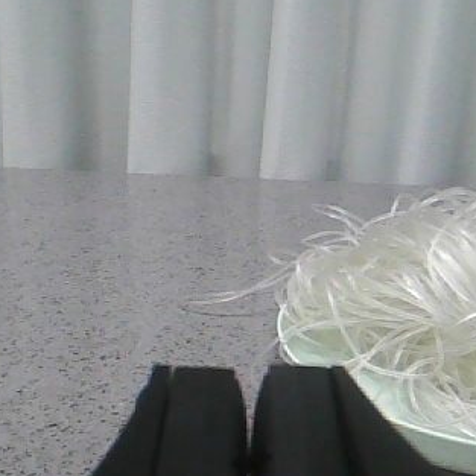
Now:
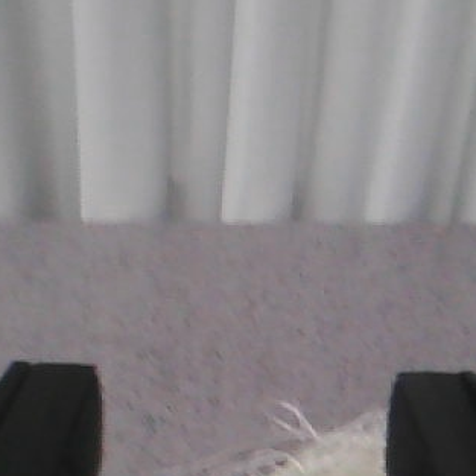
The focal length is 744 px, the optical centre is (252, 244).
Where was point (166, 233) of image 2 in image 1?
[208, 181]
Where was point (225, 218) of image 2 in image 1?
[264, 176]
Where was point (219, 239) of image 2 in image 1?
[259, 186]
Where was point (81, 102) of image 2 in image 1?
[138, 49]
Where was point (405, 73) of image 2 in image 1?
[433, 31]
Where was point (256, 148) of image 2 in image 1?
[295, 102]
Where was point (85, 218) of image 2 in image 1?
[131, 170]
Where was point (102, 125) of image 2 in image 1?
[155, 74]
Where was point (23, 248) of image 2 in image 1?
[74, 183]
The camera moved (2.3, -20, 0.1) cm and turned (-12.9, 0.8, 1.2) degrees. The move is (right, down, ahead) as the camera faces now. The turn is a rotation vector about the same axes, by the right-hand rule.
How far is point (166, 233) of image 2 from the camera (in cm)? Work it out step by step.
Same point in image 1: (208, 181)
Lens distortion: small
Without the rotation = (208, 181) rotated by (12.9, -0.8, -1.2) degrees = (192, 7)
Shift in y = 7 - 233 = -226 px
Pixels from centre = 7 - 244 = -237 px
Depth = (focal length * move down - pixels from centre * move ahead) / shift = (744 * (-20) - (-237) * 0.1) / (-226) = (-14880 - (-23.7)) / (-226) = -14856.3 / (-226) = 65.7 cm
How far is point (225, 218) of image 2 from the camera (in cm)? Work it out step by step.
Same point in image 1: (264, 176)
Lens distortion: small
Without the rotation = (264, 176) rotated by (12.9, -0.8, -1.2) degrees = (251, 0)
Shift in y = 0 - 218 = -218 px
Pixels from centre = 0 - 244 = -244 px
Depth = (focal length * move down - pixels from centre * move ahead) / shift = (744 * (-20) - (-244) * 0.1) / (-218) = (-14880 - (-24.4)) / (-218) = -14855.6 / (-218) = 68.1 cm
